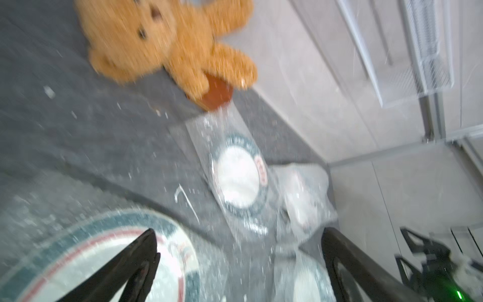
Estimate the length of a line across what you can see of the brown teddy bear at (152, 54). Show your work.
Actual size: about 26.7 cm
Opposite edges: (89, 54), (244, 54)
Size in pixels = 244 - 89 = 155 px
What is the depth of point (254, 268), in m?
0.341
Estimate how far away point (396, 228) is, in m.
0.672
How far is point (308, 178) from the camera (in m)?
0.575
